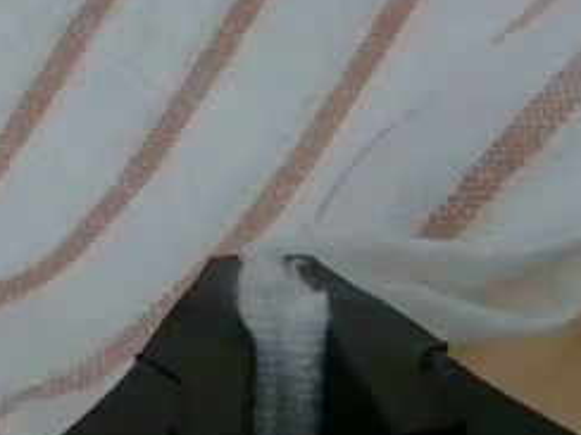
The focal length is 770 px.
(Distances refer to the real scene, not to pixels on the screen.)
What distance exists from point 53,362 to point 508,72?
0.134 meters

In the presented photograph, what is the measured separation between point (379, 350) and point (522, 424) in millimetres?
16

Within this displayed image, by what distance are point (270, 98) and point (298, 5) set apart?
2.4 cm

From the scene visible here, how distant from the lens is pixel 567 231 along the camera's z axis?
0.670 ft

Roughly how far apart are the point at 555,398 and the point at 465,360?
0.088 ft

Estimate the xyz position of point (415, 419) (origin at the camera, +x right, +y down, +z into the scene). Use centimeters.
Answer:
(1.0, 1.6, 6.5)

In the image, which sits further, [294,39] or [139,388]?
[294,39]

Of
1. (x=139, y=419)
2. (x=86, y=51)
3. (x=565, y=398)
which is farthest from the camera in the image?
(x=565, y=398)

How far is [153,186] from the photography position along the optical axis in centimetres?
18.8

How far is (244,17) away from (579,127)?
87 mm

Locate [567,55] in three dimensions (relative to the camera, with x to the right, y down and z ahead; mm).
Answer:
(67, -40, 196)

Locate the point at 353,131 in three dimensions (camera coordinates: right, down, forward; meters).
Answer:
(0.015, -0.021, 0.194)

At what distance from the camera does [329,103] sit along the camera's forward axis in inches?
7.55

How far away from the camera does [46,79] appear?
0.181m

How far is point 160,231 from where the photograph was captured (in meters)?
0.189

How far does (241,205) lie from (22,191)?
0.178 feet

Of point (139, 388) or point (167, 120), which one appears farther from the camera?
point (167, 120)

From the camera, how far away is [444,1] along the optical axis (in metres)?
0.193

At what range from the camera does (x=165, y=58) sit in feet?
0.604

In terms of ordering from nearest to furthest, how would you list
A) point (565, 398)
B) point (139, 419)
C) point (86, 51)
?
point (139, 419), point (86, 51), point (565, 398)

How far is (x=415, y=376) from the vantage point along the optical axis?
7.2cm

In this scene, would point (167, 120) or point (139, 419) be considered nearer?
point (139, 419)

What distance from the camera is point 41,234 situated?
0.609 feet
